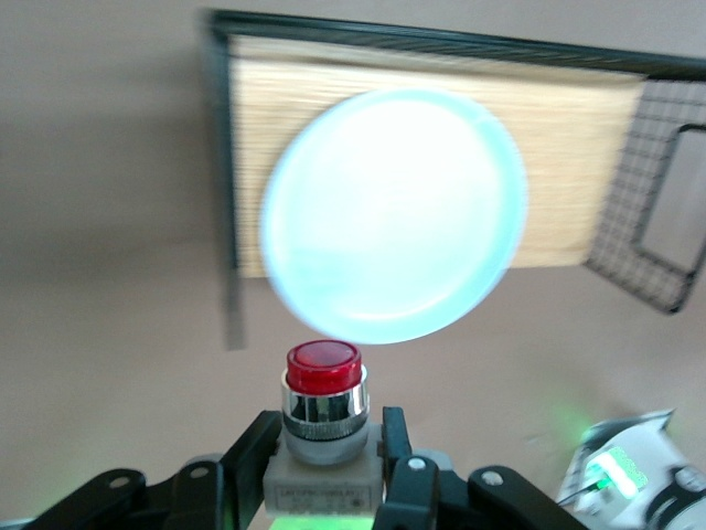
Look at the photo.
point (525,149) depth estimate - 311 millimetres
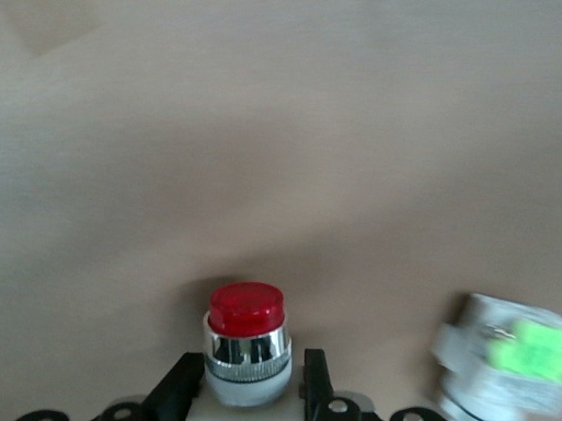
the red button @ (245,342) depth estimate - 123 millimetres
